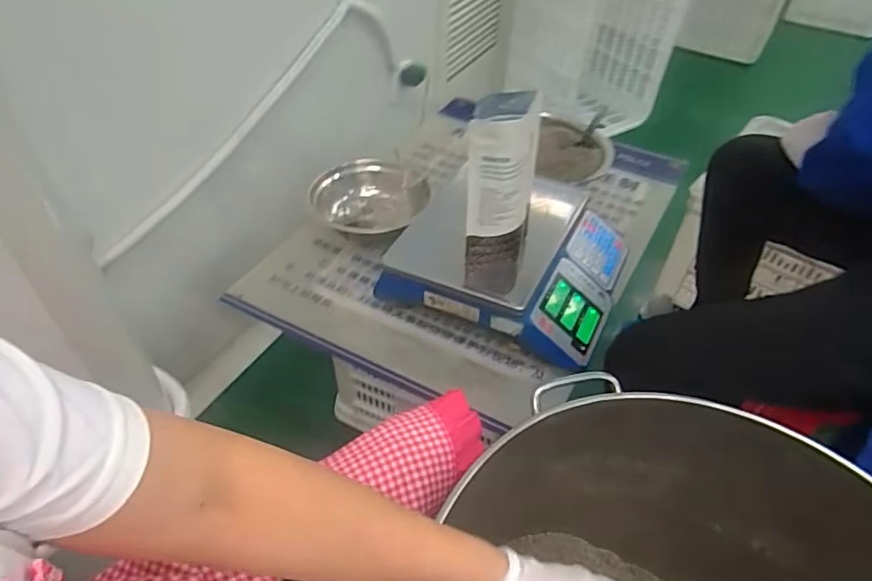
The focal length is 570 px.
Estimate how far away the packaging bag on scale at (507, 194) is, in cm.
74.9
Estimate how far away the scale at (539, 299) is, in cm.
90.5
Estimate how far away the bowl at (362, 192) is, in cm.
102.7
